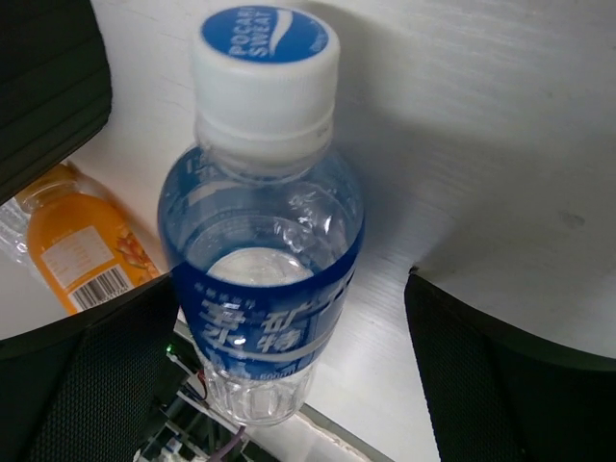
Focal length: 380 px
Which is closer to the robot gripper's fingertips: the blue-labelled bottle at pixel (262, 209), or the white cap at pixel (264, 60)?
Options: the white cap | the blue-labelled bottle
the blue-labelled bottle
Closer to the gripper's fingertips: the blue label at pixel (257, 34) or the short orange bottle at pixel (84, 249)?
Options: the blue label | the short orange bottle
the blue label
